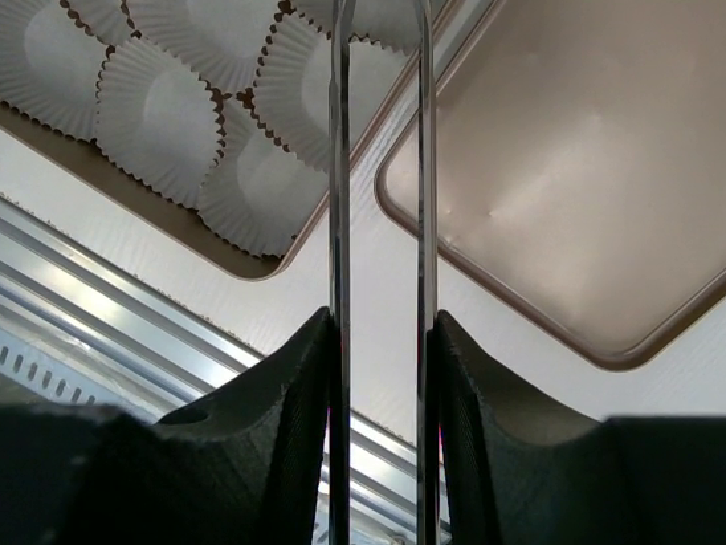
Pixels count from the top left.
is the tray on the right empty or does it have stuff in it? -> Empty
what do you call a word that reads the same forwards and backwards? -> A palindrome
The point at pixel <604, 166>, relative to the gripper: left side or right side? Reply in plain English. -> Relative to the gripper, the point at pixel <604, 166> is on the right.
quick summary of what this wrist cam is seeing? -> Gripper fingers point over a pale surface with two bronze-coloured trays, one bare and one holding white paper baking cups, beside some metal rails.
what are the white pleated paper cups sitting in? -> The paper cups are in the bronze-coloured tray at the upper left.
